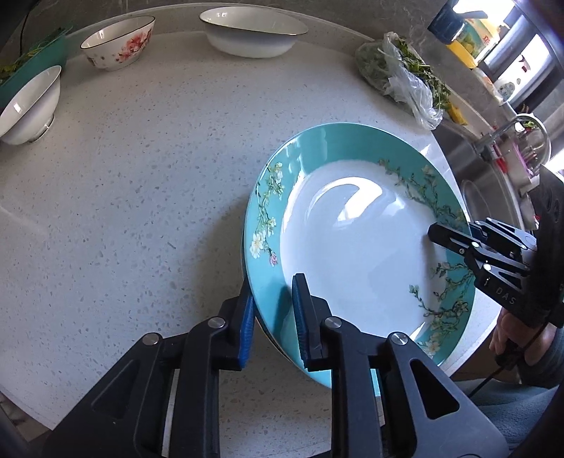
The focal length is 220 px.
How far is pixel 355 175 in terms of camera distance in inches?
6.64

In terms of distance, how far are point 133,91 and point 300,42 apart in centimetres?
36.8

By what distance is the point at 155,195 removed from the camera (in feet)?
0.598

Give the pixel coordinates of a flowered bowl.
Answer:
[119,48]

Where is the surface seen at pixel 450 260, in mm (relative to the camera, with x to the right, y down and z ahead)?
(160, 30, 156)

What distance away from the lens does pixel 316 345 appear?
0.067 metres

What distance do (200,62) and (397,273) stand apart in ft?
1.288

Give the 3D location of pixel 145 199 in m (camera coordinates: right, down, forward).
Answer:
(-0.128, -0.028, 0.178)

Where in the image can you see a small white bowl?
[30, 102]

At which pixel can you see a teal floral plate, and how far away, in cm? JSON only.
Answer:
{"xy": [352, 242], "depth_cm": 15.8}

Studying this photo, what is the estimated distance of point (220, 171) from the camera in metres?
0.206

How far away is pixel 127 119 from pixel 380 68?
453mm

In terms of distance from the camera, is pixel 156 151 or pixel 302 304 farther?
pixel 156 151

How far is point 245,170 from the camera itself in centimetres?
21.3

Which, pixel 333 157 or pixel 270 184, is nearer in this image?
pixel 270 184

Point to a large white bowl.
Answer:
(252, 31)

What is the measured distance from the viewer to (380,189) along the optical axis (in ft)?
0.570

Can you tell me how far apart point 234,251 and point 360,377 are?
0.501 ft

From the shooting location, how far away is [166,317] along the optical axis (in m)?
0.152

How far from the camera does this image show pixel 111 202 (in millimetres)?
168

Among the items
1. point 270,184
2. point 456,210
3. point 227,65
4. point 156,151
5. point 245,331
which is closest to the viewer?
point 245,331
